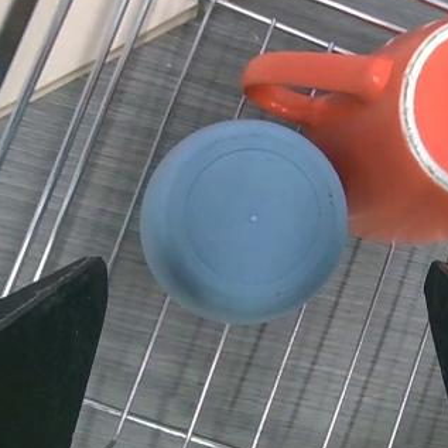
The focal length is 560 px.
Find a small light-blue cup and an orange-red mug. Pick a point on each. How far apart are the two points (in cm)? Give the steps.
Small light-blue cup: at (245, 205), depth ≈ 14.6 cm
Orange-red mug: at (445, 129), depth ≈ 16.0 cm
Difference across the image ≈ 6.1 cm
Depth difference = 16.0 - 14.6 = 1.4 cm
Straight-line distance = √(difference across the image² + depth difference²) = √(6.1² + 1.4²) = 6.3 cm
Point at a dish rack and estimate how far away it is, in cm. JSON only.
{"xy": [297, 428], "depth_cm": 27.6}
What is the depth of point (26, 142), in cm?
27.0
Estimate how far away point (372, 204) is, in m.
0.195
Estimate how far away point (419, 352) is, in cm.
28.4
